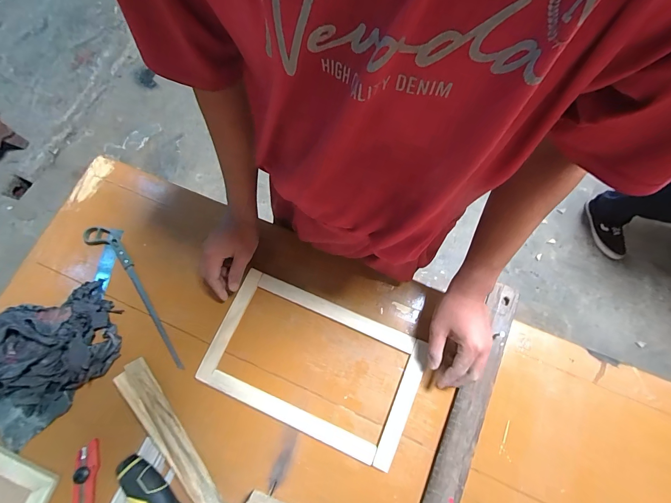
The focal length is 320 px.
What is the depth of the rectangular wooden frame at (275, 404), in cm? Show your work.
Edges: (222, 319), (410, 413)
Physical span ~ 35.9 cm
Span in pixels = sqrt((410 - 222)**2 + (413 - 319)**2) = 210 px
Depth = focal length * physical span / span in pixels = 320 * 35.9 / 210 = 54.7 cm
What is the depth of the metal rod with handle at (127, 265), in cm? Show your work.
Edges: (83, 233), (183, 367)
Physical span ~ 31.0 cm
Span in pixels = sqrt((183 - 83)**2 + (367 - 233)**2) = 167 px
Depth = focal length * physical span / span in pixels = 320 * 31.0 / 167 = 59.4 cm
